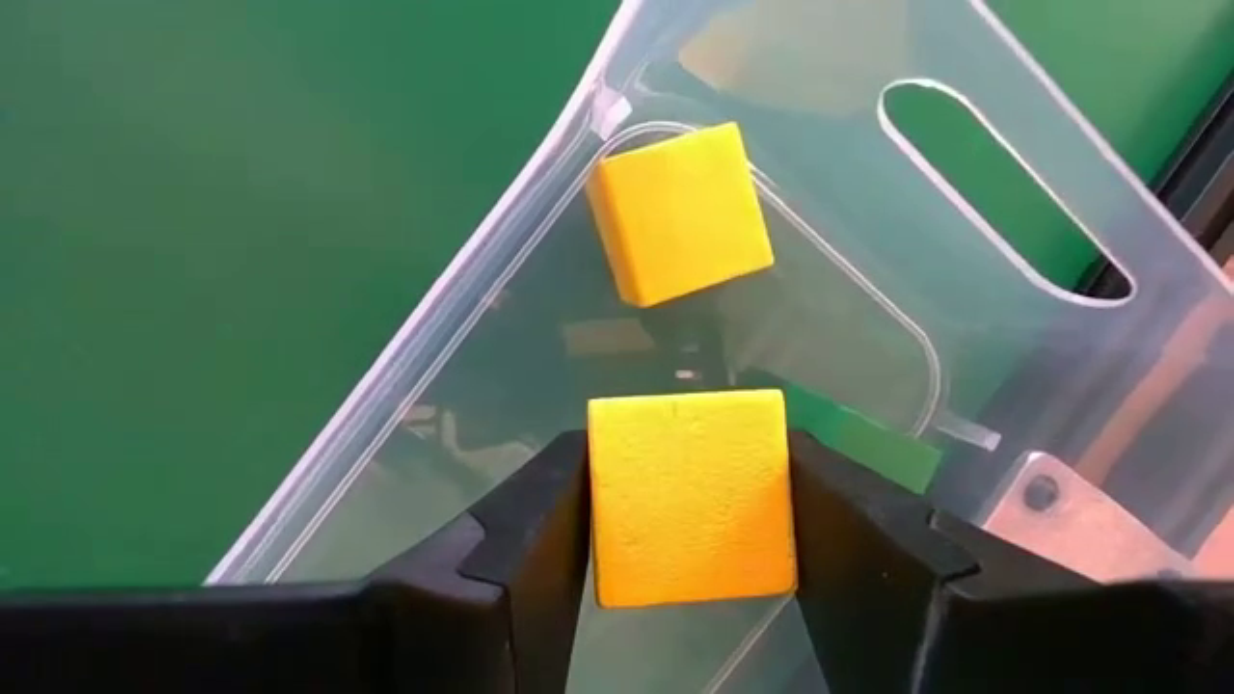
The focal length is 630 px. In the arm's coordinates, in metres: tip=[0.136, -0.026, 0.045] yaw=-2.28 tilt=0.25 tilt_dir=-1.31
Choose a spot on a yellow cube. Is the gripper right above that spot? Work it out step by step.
Yellow cube: at (689, 496)
Going straight down, the gripper lands at: (690, 453)
Error right in the picture ≈ -0.005 m
Error up in the picture ≈ 0.000 m
Picture right, in the arm's axes = (cos(yaw), sin(yaw)) = (cos(-2.28), sin(-2.28)) = (-0.651, -0.759)
Picture up, in the arm's axes = (-sin(yaw), cos(yaw)) = (0.759, -0.651)
Move = error right × picture right + error up × picture up = -0.005 × (-0.651, -0.759) + 0.000 × (0.759, -0.651) = (0.003, 0.004) m
Goal = tip + move = (0.136, -0.026) + (0.003, 0.004) = (0.139, -0.022) m
Length of the move = √(0.003² + 0.004²) = 0.005 m
Lined up (within 0.02 m)? 0.005 < 0.02, so yes
